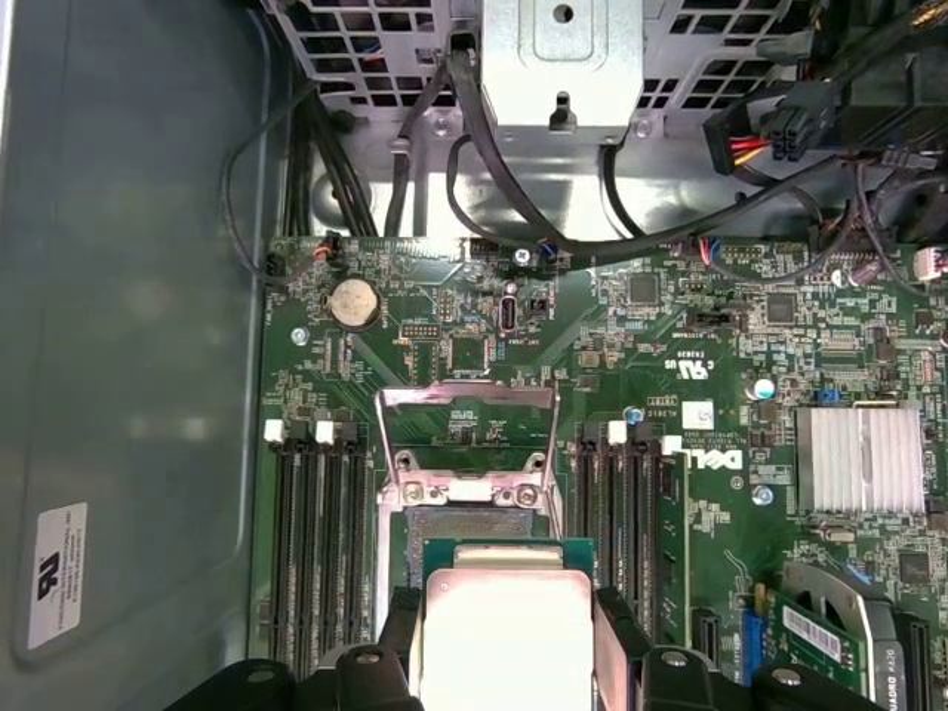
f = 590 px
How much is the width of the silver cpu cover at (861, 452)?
4.8 centimeters
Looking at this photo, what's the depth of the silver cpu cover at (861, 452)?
23.2 centimeters
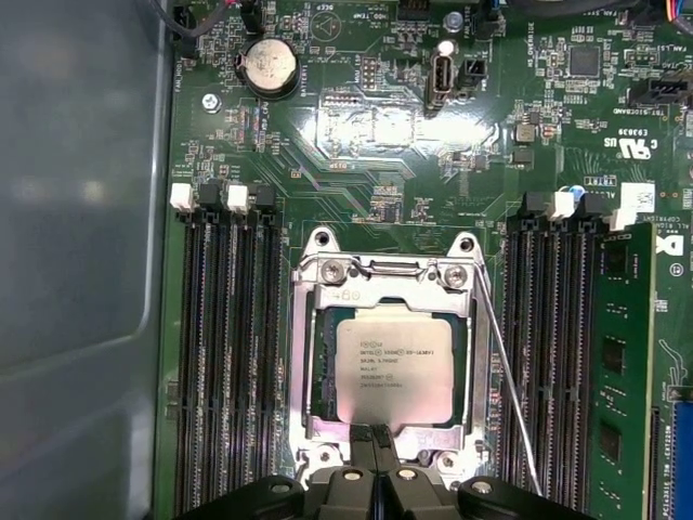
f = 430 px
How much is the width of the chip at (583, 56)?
1.1 centimeters
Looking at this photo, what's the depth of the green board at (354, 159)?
16.8 centimeters
